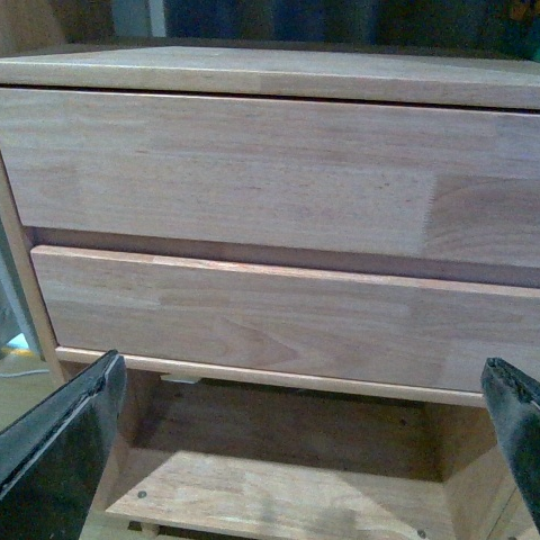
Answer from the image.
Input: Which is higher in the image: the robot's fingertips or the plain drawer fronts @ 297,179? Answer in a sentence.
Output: In the image, the plain drawer fronts @ 297,179 appears higher than the robot's fingertips.
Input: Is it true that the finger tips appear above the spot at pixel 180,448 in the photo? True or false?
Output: True.
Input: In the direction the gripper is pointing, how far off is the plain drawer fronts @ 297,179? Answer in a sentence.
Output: Looking down the gripper's axis, the fingertips are behind the plain drawer fronts @ 297,179 by 283 millimetres.
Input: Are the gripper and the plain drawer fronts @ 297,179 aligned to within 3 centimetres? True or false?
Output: False
